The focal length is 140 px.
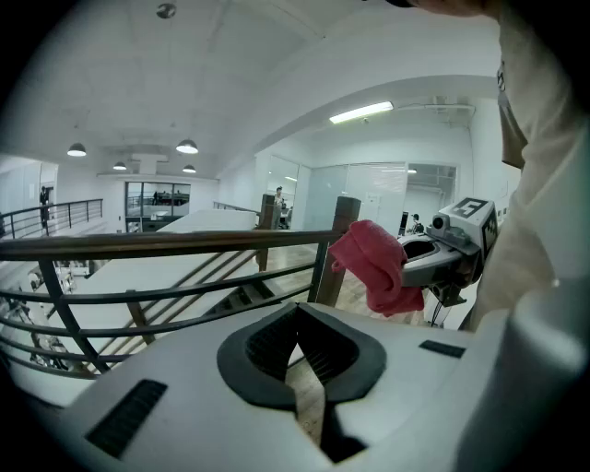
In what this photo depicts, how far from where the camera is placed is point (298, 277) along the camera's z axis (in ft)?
7.844

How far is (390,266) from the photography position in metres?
0.132

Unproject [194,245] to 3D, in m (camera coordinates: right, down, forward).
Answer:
(-0.378, 0.037, 0.444)

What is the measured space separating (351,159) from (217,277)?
3.704m

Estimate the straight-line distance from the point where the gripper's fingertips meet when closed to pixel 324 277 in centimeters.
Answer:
112.1

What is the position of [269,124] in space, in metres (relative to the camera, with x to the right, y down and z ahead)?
(-0.439, -1.773, 1.865)

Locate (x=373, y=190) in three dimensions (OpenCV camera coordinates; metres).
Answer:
(1.624, -0.963, 2.669)

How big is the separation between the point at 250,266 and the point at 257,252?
0.281m

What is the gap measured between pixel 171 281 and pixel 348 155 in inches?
168.66

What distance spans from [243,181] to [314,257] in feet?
9.281

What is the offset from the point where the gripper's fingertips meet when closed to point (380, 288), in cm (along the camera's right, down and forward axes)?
(8.4, 0.5, 2.5)

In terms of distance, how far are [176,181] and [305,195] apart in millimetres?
6548

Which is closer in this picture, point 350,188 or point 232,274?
point 232,274

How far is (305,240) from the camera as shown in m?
0.835

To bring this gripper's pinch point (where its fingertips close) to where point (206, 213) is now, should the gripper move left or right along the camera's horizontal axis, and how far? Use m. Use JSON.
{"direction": "left", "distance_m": 1.262}

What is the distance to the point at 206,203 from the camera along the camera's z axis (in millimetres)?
6594

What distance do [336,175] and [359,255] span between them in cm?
369.9

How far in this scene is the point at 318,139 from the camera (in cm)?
362.9

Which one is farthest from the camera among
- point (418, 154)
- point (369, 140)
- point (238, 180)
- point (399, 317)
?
point (238, 180)

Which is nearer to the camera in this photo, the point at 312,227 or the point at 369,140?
the point at 369,140

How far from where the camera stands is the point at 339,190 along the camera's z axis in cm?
330.4

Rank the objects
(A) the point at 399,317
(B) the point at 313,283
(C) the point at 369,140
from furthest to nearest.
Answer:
(C) the point at 369,140 → (A) the point at 399,317 → (B) the point at 313,283

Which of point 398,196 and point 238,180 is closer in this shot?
point 398,196

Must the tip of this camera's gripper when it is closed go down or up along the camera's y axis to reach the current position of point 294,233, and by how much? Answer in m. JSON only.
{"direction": "up", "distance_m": 0.064}

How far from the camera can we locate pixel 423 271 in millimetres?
128

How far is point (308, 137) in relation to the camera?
3654mm

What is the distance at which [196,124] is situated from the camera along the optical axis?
3006 millimetres
